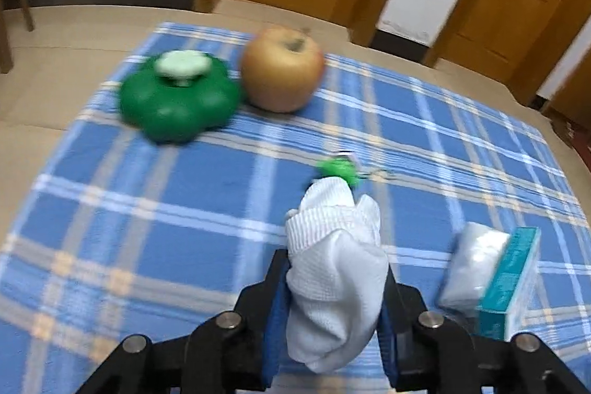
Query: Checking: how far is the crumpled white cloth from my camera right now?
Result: It's roughly 0.090m from the lens.
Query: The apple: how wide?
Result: My estimate is 0.063m.
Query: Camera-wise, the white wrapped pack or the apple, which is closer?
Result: The nearer one is the white wrapped pack.
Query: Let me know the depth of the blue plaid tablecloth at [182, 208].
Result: I'd say 0.174m.
